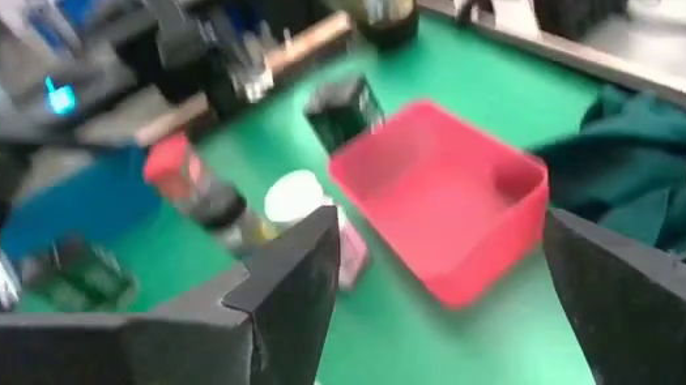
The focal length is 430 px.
Q: Seen from the wrist camera, is moving the teal cloth at (617, 165) toward the pink tray at (448, 191) a move to the right or to the left?
A: left
Q: In the direction the gripper is pointing, would moving 650 mm take the fingertips beyond the pink tray at (448, 191)? Yes or no?
A: Yes.
Q: Does pushing the gripper 270 mm ahead make its fingertips overshoot the teal cloth at (617, 165)? Yes or no?
A: Yes.
